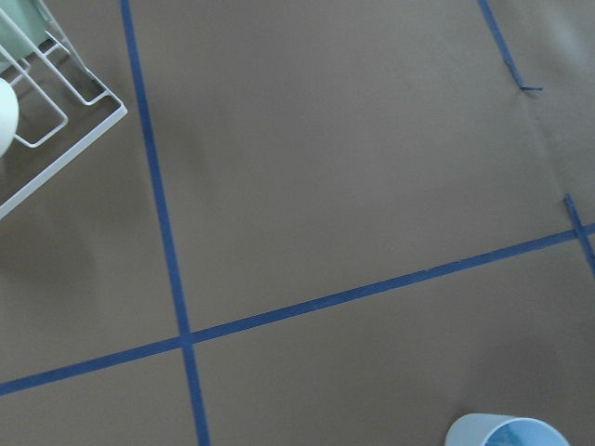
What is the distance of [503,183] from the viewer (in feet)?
1.470

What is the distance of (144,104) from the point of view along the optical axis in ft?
1.470

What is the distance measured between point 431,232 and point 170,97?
0.302 metres

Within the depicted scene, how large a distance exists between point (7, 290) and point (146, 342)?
0.449 ft

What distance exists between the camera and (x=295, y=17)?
0.486 m

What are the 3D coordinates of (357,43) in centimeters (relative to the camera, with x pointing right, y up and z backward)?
(6.6, 20.3, -48.2)

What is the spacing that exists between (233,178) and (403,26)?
0.862 feet

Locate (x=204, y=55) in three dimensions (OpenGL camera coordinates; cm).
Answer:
(-10.1, 18.4, -46.7)

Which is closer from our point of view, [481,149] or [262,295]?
[262,295]

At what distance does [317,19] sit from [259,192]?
0.215 metres

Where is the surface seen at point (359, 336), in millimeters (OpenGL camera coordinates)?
(57, -103, -401)

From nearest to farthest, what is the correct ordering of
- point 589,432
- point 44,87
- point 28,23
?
point 28,23
point 589,432
point 44,87

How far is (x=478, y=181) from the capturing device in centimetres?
44.7

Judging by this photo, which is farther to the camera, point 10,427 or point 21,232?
point 21,232

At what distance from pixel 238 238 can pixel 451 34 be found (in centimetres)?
33.5

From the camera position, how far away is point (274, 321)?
0.400 meters

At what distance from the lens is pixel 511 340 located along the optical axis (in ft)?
1.335

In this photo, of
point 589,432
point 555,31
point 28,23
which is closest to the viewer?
point 28,23

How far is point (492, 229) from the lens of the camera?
1.424ft

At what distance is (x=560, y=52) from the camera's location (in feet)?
1.619

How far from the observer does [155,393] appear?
37.9 centimetres

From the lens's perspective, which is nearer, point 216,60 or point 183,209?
point 183,209

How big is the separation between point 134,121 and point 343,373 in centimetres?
32.3
